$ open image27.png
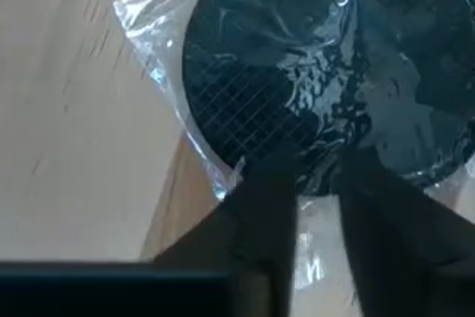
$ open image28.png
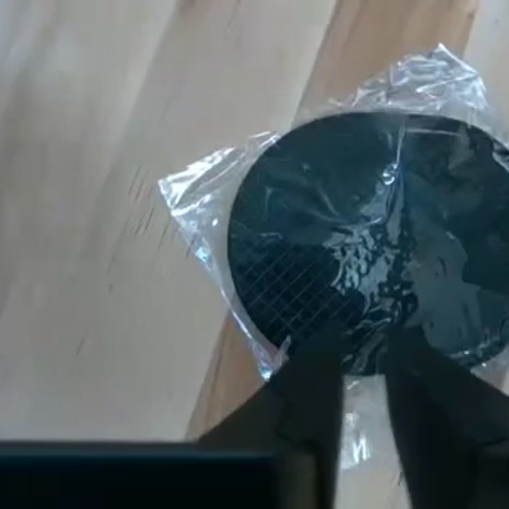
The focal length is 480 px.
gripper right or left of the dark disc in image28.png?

left

